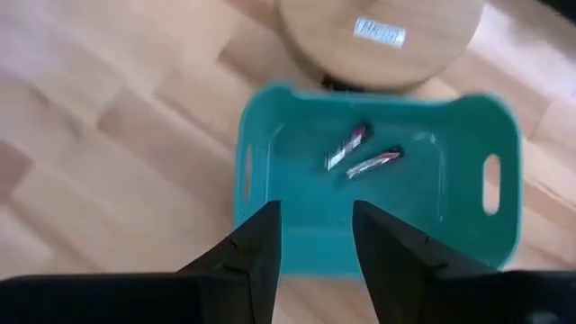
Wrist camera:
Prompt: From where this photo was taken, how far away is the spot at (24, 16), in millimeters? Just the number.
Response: 214

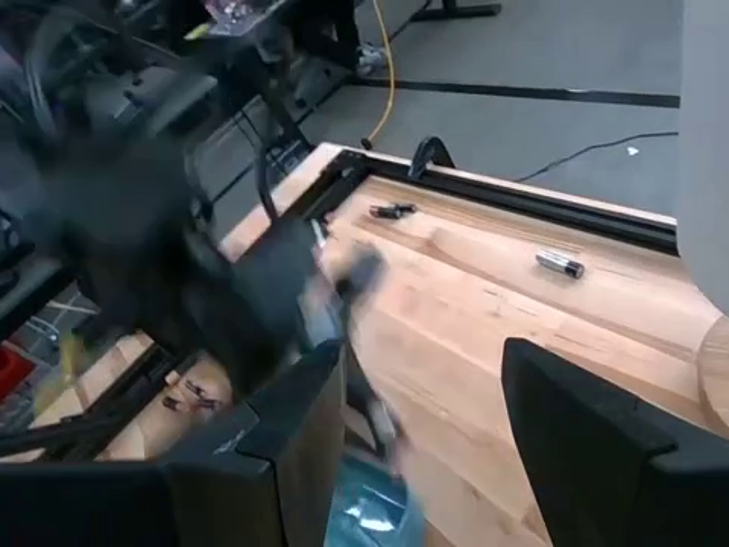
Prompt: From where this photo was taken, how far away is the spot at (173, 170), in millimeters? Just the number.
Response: 238

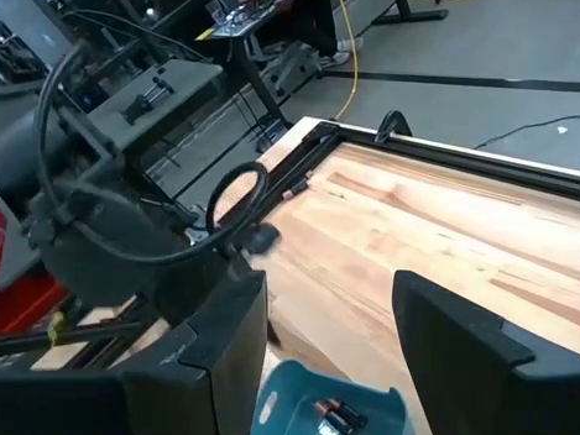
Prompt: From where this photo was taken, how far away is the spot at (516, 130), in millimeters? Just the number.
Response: 1800

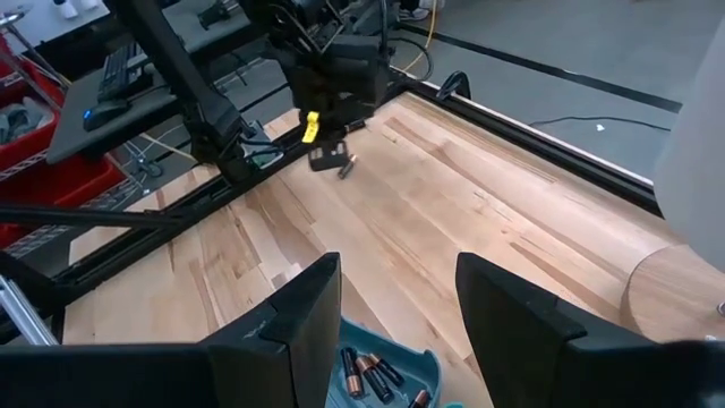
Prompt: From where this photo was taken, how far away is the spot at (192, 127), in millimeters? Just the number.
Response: 570

